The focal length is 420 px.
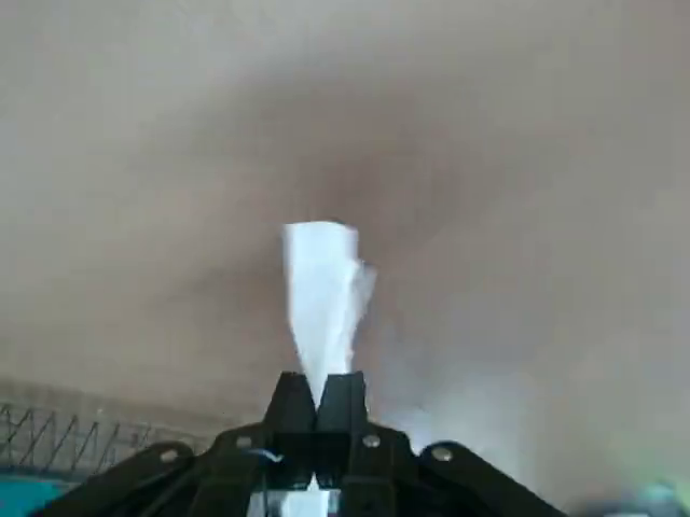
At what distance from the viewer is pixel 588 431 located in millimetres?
339

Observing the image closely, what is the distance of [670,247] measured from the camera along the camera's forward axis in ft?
0.858

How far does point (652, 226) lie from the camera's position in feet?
0.831

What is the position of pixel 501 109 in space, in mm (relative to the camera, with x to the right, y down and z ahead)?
(79, -79, 213)

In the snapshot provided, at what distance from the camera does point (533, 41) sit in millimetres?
199

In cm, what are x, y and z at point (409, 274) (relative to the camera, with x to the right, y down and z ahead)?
(3.7, 0.7, 25.3)

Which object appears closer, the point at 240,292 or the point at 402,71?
the point at 402,71

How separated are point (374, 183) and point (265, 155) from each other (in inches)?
2.32

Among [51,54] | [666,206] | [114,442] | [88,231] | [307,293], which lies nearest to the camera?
[307,293]

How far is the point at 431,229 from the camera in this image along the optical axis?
241mm

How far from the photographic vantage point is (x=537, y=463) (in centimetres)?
35.4

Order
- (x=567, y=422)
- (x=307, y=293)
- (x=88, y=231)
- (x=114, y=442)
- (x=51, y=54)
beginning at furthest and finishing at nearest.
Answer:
(x=567, y=422) → (x=114, y=442) → (x=88, y=231) → (x=51, y=54) → (x=307, y=293)

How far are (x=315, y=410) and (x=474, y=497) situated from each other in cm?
5.2

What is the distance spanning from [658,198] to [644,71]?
7.6 cm

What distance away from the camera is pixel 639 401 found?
0.328m

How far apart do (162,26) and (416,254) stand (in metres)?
0.171

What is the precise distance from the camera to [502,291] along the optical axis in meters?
0.266

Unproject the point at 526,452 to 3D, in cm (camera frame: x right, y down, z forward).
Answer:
(14.9, 15.9, 34.6)

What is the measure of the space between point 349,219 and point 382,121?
0.055 metres

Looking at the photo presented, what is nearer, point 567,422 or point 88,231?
point 88,231

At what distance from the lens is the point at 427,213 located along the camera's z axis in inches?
9.29

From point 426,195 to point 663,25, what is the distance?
0.452 feet

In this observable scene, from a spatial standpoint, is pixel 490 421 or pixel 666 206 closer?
pixel 666 206
